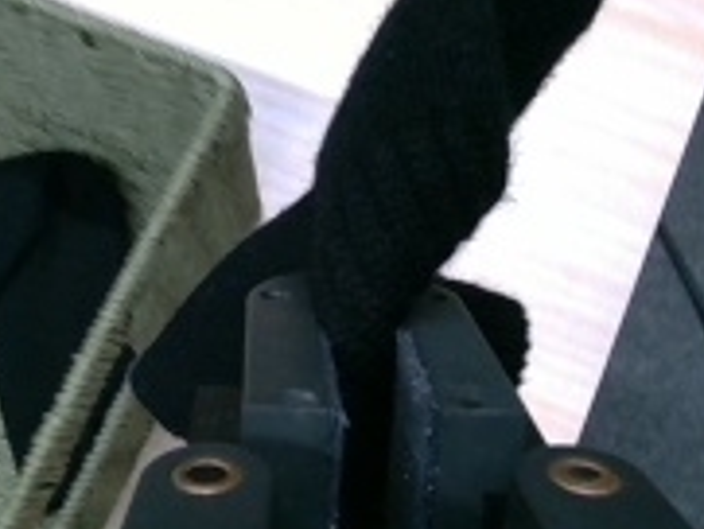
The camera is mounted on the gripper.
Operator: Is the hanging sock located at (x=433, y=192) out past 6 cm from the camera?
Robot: yep
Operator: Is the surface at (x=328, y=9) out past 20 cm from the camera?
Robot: yep
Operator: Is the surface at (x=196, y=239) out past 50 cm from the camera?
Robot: nope
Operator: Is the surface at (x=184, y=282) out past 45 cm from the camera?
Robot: nope
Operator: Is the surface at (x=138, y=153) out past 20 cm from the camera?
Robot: yep
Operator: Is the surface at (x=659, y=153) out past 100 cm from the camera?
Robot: nope
